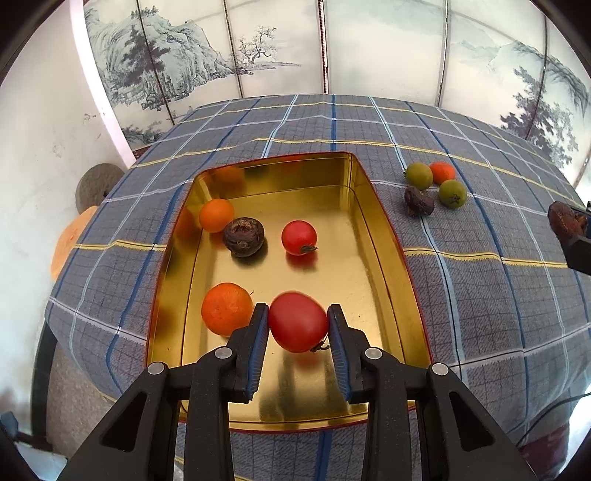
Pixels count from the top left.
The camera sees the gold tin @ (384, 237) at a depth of 175 millimetres.
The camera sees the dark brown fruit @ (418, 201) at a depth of 206 millimetres.
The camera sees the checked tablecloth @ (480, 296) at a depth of 157 millimetres.
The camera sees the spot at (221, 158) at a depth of 324 millimetres.
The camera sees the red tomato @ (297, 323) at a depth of 102 millimetres.
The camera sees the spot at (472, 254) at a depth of 189 millimetres.
